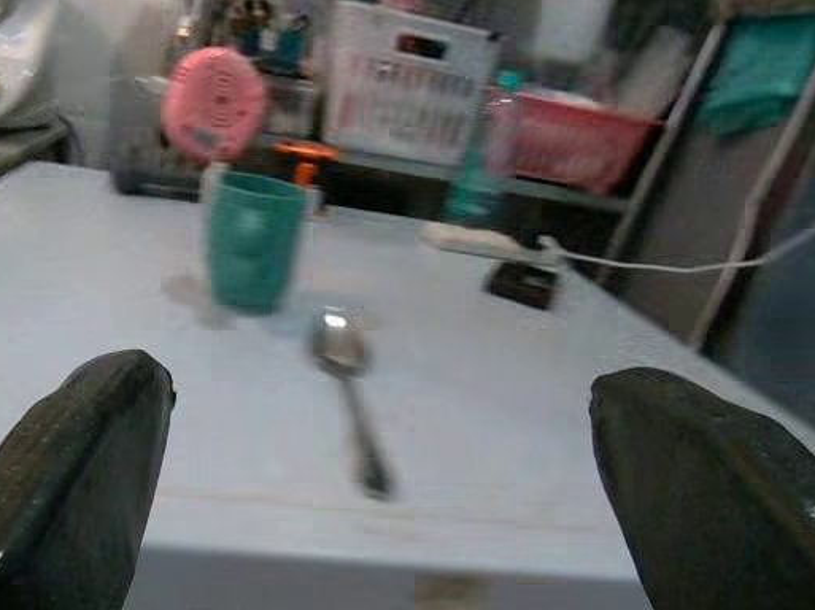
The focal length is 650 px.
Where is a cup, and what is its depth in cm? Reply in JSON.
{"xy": [258, 212], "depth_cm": 45.2}
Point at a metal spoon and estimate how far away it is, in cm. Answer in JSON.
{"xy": [339, 348], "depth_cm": 43.3}
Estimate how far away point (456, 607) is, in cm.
28.1
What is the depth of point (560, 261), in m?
0.849
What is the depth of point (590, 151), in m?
0.914
